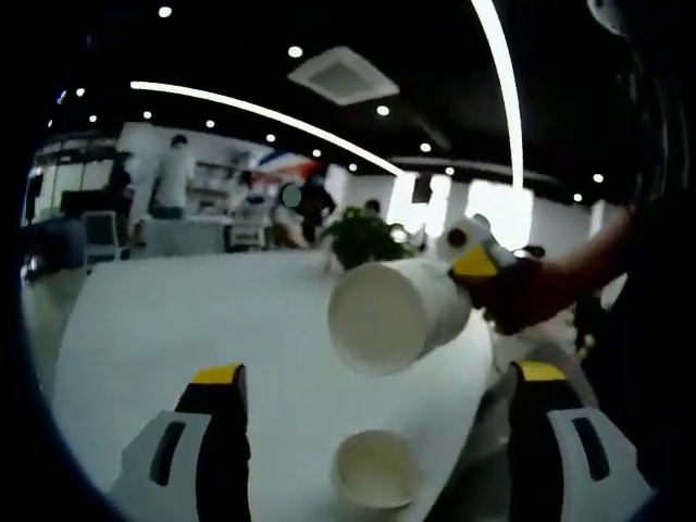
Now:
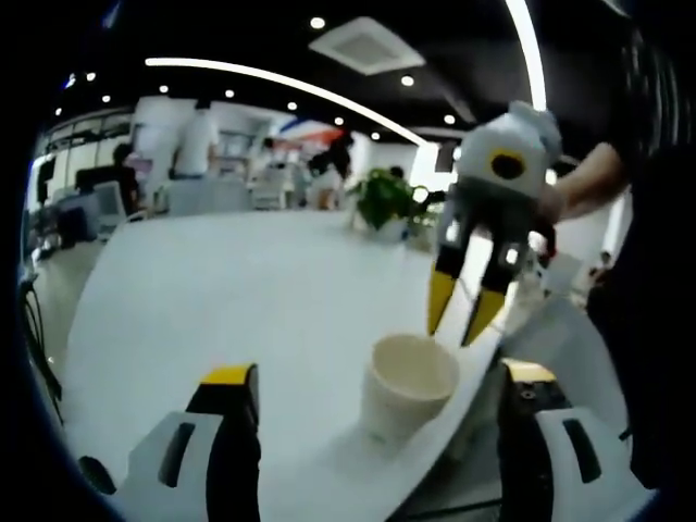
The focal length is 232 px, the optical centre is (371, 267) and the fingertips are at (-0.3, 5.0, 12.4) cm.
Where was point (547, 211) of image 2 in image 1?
[541, 281]
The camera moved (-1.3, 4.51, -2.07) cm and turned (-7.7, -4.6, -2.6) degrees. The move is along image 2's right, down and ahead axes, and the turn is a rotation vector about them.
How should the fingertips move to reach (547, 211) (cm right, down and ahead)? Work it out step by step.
Same point in image 1: (541, 281)
Lens distortion: too large to triangulate
Depth ≈ 19.5 cm
Right of the camera ≈ 19.3 cm
Down from the camera ≈ -6.2 cm
Offset = (right, down, depth) - fingertips = (19.3, -6.2, 19.5) - (-0.3, 5.0, 12.4) = (19.6, -11.2, 7.1) cm
If I closed now, would that point be between the fingertips? no
